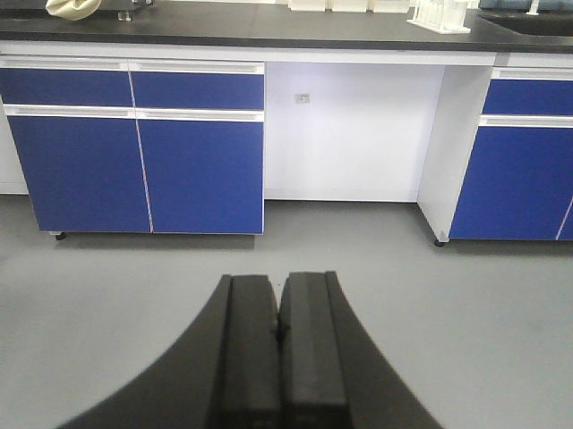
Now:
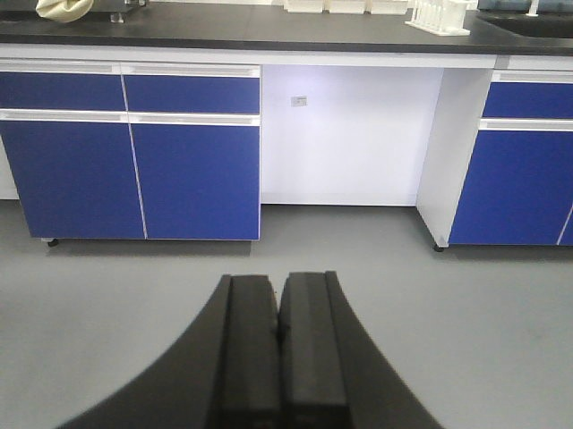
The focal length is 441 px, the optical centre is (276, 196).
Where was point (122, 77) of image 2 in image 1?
[129, 73]
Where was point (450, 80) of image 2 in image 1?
[451, 77]
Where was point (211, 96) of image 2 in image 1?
[216, 92]
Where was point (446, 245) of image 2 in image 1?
[446, 240]
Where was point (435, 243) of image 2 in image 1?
[436, 238]
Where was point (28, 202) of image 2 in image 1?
[36, 196]
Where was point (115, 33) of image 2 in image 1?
[123, 31]
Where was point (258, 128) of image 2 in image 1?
[262, 124]
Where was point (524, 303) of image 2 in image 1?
[523, 297]
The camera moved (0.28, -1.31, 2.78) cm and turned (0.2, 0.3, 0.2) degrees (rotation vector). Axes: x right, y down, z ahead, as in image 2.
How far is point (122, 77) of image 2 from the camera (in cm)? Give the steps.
Match in image 1: (129, 73)
Lens distortion: small
Without the rotation = (129, 73) rotated by (-0.2, -0.3, -0.2) degrees = (126, 75)
Disparity in x = 126 - 122 = 4 px, too small to triangulate
Depth ≈ 125.1 cm
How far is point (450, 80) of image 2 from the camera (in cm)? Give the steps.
Match in image 1: (451, 77)
Lens distortion: small
Without the rotation = (451, 77) rotated by (-0.2, -0.3, -0.2) degrees = (448, 78)
Disparity in x = 448 - 450 = -2 px, too small to triangulate
Depth ≈ 151.9 cm
